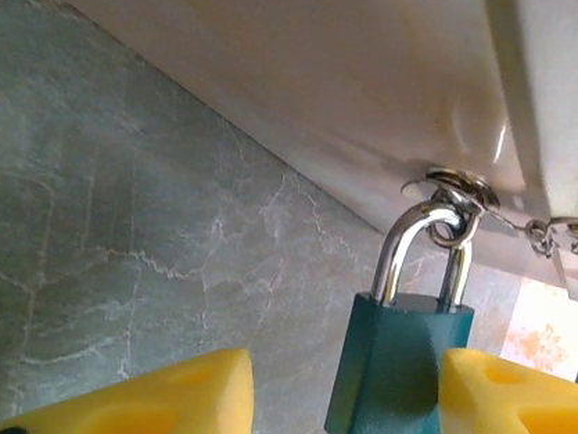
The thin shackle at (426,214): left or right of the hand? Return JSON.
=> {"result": "right"}
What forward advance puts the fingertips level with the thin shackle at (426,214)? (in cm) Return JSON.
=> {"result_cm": 1.0}
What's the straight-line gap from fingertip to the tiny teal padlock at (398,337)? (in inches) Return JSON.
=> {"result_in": 0.5}
